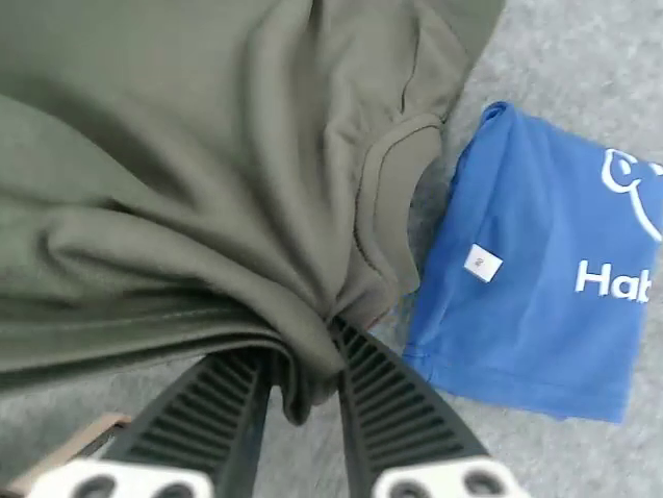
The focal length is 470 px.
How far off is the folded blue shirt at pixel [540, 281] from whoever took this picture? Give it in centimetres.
26.6 cm
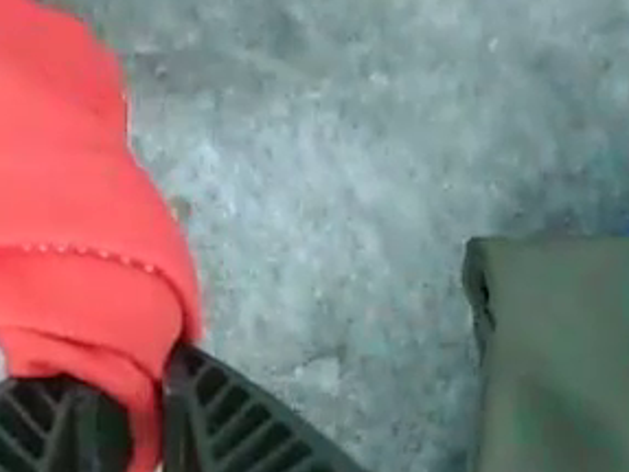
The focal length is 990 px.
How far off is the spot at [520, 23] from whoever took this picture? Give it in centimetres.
29.3 cm
